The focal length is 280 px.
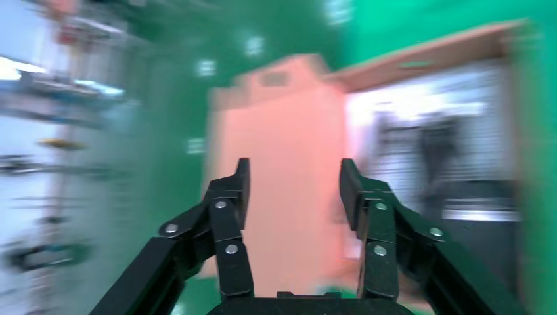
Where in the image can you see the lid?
(282, 131)

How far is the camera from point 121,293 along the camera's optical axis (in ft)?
0.255

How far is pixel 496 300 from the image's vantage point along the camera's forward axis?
7.7cm

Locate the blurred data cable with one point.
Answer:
(433,140)

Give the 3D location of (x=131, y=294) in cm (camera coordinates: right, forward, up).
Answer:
(-3.8, 7.7, -3.7)

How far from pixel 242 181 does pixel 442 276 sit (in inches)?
3.50

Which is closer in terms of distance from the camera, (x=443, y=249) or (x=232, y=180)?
(x=443, y=249)

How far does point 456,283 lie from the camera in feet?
0.287

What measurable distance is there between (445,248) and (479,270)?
0.010 meters

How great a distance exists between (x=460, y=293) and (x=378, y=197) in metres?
0.045

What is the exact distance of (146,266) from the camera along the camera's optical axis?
8.7cm

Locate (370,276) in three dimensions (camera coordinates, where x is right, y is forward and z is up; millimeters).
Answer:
(28, 82, -35)

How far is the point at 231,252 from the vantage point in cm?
9.1

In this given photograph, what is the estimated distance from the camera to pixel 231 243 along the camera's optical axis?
0.312ft

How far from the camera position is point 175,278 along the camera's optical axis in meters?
0.098

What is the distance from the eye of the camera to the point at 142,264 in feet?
0.286
